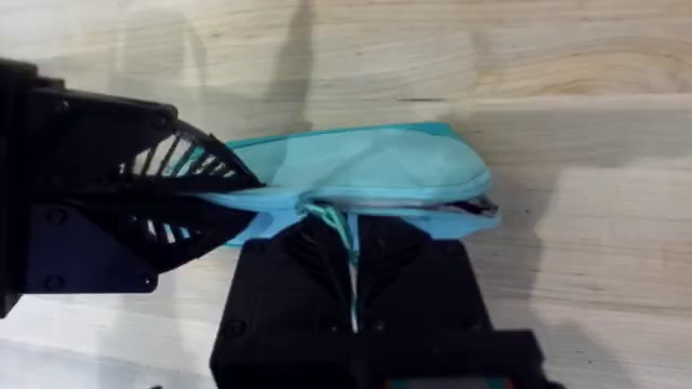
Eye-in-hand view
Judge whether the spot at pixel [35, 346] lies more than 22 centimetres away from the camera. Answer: yes
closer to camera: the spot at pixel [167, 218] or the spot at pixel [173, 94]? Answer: the spot at pixel [167, 218]
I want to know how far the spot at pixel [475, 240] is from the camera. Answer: approx. 27.2 centimetres
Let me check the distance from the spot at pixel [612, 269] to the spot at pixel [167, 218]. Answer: approx. 26.8 centimetres
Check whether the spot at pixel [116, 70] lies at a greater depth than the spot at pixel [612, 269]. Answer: yes
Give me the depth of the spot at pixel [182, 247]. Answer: approx. 21.1 centimetres
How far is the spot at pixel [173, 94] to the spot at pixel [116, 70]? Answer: approx. 6.3 centimetres
